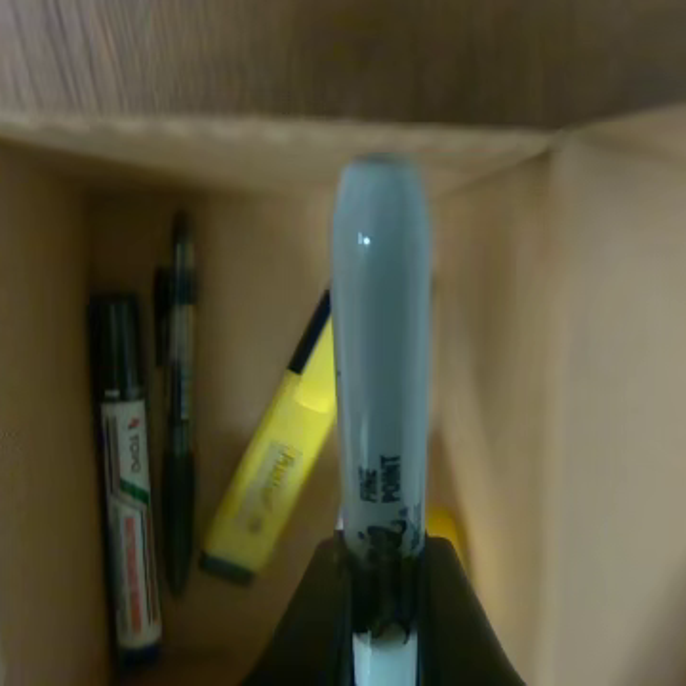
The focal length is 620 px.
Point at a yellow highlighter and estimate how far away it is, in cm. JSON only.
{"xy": [300, 418], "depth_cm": 23.1}
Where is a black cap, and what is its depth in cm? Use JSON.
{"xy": [113, 307], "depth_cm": 21.6}
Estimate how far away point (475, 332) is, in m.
0.21
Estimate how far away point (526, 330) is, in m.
0.17
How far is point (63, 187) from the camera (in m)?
0.19
